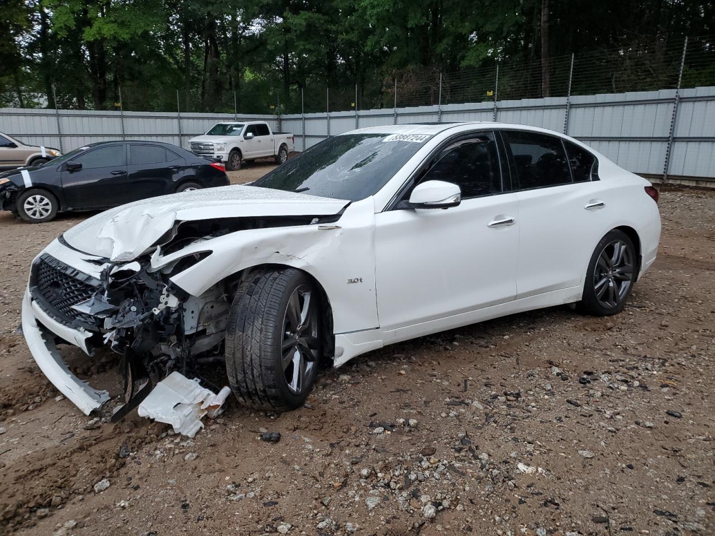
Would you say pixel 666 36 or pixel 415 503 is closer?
pixel 415 503

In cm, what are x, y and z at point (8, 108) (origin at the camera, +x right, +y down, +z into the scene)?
(-1292, -593, 2030)

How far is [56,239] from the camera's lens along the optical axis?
3744 millimetres

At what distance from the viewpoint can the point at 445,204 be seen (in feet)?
11.0

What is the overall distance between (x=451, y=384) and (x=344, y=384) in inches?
27.2

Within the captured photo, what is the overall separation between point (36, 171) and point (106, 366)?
775 centimetres

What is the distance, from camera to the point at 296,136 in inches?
1089

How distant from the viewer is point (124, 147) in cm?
1030

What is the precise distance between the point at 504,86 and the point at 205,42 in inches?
926

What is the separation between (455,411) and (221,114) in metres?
25.7

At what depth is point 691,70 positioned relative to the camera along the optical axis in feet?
44.5

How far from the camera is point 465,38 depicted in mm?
27422

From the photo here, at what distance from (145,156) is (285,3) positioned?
90.2 ft

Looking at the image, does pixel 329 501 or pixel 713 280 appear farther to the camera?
pixel 713 280

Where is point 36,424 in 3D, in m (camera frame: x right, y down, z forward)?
(-1.79, 0.87, 3.06)

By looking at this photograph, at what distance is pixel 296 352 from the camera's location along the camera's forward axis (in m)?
3.15

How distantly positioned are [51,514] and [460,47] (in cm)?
2895

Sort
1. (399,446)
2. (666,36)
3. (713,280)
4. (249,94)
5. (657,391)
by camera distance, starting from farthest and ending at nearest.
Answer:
(249,94) > (666,36) > (713,280) > (657,391) > (399,446)

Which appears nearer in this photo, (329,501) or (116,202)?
(329,501)

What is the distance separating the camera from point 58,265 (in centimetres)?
324

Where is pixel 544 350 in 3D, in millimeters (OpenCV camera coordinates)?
(1414, 622, 4137)

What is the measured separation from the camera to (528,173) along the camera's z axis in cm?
423

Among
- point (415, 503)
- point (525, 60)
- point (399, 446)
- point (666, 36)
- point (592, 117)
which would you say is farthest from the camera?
point (525, 60)
